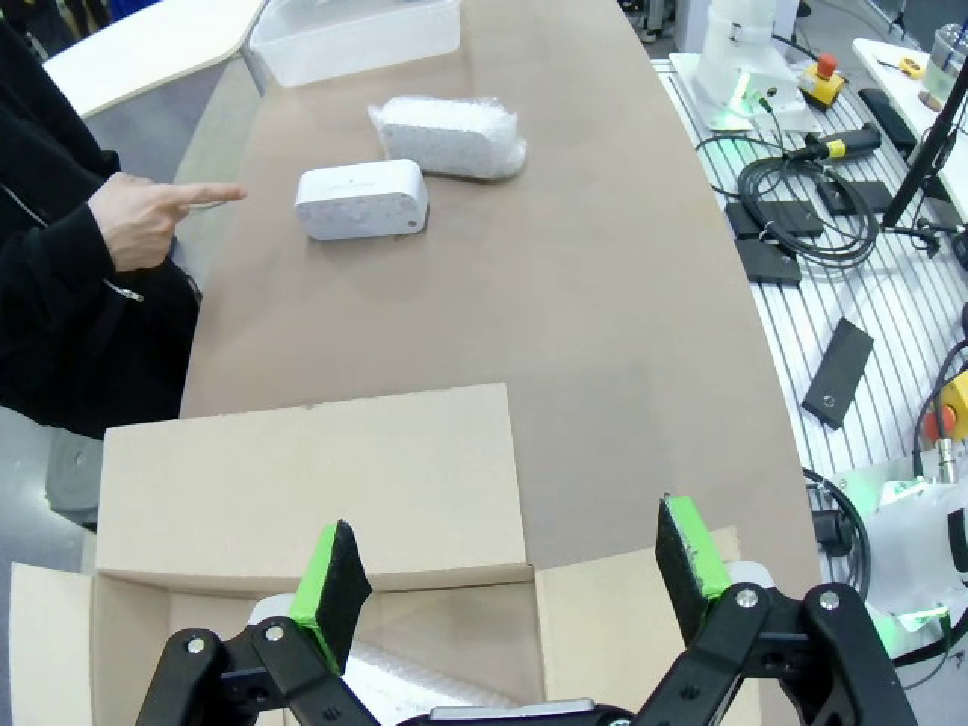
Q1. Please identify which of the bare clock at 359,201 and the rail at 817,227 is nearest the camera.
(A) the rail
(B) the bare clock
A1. B

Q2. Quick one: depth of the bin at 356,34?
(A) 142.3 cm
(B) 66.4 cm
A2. B

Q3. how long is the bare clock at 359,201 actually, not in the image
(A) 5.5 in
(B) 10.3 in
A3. A

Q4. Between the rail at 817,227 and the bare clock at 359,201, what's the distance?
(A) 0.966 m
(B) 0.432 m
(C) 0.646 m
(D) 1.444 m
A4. C

